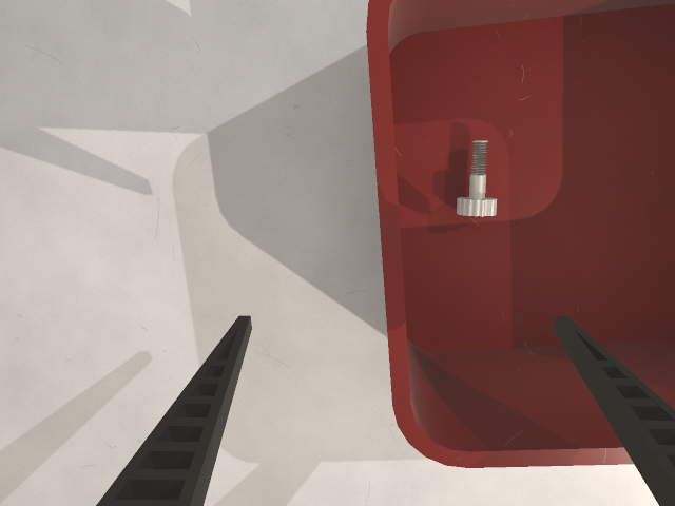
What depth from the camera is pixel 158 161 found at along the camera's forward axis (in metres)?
0.20

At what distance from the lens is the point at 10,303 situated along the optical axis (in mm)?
213

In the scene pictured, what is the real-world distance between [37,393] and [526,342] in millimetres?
223

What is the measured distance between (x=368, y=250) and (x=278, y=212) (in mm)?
40

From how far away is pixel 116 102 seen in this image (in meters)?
0.19

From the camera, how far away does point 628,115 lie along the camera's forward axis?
0.570 feet

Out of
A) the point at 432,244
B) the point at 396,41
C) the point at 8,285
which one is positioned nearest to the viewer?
the point at 396,41

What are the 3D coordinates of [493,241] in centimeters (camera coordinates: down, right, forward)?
(-0.4, 6.2, 18.7)

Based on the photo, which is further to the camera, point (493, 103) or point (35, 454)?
point (35, 454)

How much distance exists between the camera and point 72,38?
188mm

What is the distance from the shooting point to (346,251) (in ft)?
0.64

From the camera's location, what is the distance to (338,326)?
203mm

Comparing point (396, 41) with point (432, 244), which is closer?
point (396, 41)

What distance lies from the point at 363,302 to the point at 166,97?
11.6 cm

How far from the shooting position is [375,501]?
21.8cm

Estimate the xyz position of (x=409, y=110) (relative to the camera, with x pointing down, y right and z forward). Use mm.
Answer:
(-55, 28, 180)

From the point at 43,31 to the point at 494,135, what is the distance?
0.18 meters
